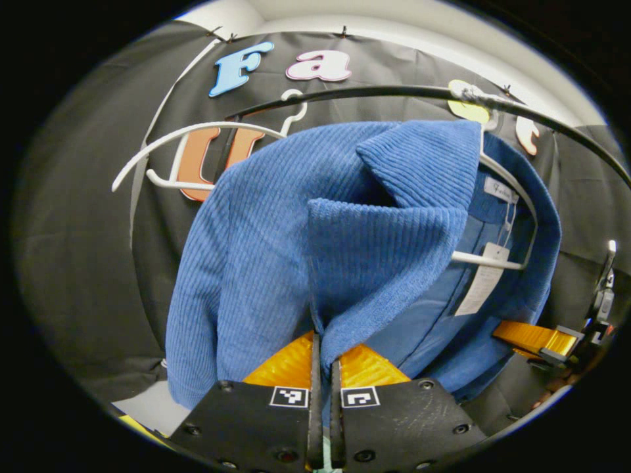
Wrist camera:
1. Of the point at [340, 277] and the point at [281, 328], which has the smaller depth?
the point at [340, 277]
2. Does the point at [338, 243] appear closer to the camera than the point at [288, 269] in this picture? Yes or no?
yes
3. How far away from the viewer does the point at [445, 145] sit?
around 8.7 cm
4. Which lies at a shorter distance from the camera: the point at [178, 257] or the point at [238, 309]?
the point at [238, 309]
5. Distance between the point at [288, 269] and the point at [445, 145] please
around 11.8 cm
